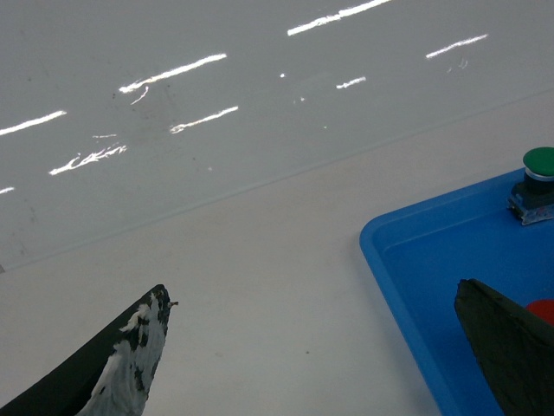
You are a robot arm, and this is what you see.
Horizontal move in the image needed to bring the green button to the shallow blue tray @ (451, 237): left.
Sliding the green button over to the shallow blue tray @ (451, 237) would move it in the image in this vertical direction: down.
